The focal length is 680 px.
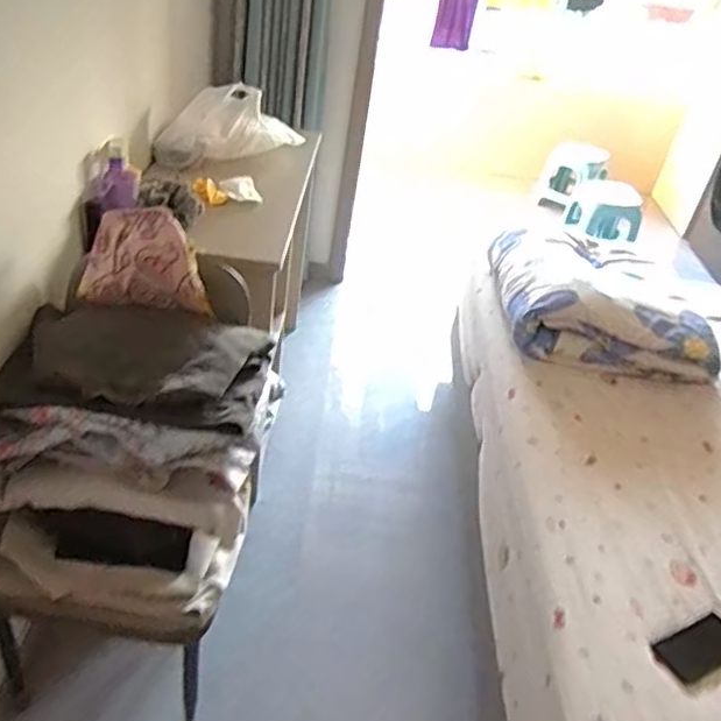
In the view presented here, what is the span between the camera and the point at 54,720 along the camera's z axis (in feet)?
4.377

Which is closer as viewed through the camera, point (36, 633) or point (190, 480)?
point (190, 480)

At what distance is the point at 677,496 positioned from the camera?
1462 millimetres

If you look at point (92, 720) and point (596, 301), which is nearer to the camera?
point (92, 720)

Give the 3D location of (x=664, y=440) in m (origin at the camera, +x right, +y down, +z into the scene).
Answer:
(0.669, 0.174, 1.601)

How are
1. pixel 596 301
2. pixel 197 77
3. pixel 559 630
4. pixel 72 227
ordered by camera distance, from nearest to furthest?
pixel 559 630 → pixel 72 227 → pixel 596 301 → pixel 197 77

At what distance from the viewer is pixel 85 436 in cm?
104.5

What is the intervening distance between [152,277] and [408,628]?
1.013 metres

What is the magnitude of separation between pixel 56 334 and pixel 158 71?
780 millimetres

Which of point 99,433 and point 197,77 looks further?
point 197,77

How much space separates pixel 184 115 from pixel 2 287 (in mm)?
868

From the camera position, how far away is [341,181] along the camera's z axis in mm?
2470

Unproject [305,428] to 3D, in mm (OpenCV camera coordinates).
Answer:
(-176, 208, 2141)

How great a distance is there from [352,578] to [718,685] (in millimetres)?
838

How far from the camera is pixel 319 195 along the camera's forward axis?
2.436m

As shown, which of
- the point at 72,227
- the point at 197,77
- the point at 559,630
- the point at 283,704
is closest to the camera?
the point at 559,630

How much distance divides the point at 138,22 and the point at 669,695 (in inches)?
64.36

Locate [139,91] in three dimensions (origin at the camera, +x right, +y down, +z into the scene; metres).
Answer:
(-0.540, -0.657, 1.577)

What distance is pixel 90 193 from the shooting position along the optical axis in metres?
1.333

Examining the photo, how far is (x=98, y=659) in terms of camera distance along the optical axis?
1393 mm

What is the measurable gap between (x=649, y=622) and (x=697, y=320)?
837mm

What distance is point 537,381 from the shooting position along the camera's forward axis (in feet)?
5.533

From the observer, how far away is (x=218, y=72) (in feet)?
6.946
